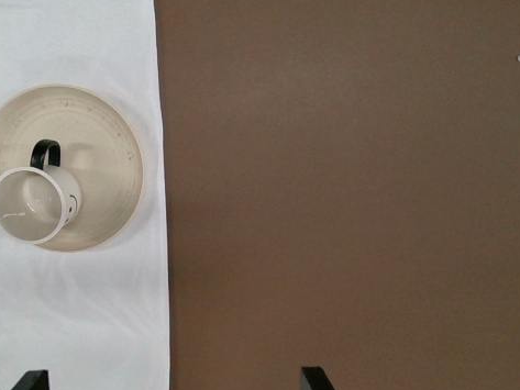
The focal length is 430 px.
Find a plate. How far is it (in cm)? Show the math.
Pixel: (97, 140)
Edge pixels: (1, 107), (126, 222)
Span in pixels = sqrt((126 - 1)^2 + (222 - 107)^2) = 170 px
Physical span: about 22.4 cm
Distance from the camera = focal length * physical span / span in pixels = 430 * 22.4 / 170 = 56.7 cm
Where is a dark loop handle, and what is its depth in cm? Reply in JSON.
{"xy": [45, 145], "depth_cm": 52.7}
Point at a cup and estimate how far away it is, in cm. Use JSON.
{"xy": [36, 198], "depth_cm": 59.6}
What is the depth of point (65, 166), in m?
0.59
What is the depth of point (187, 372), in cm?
65.2
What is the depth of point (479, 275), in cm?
61.0
